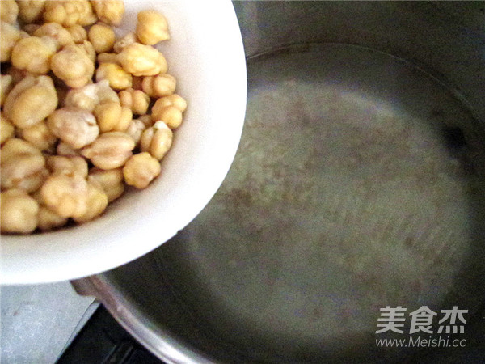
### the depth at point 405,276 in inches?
10.3 inches

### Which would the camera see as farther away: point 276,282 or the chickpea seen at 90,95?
point 276,282

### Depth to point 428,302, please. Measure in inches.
10.1 inches

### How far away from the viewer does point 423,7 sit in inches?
10.7 inches

